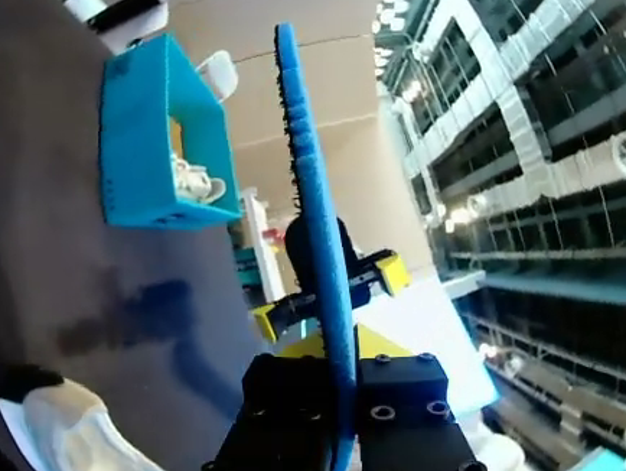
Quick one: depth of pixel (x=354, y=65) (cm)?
It's about 232.1cm away.
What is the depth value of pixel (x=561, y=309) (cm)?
About 423.7cm.
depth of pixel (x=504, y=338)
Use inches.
About 236.2in.
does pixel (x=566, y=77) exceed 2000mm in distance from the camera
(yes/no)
yes
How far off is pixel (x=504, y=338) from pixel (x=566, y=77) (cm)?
585.9cm or so.
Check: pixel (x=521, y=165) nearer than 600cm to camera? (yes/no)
yes
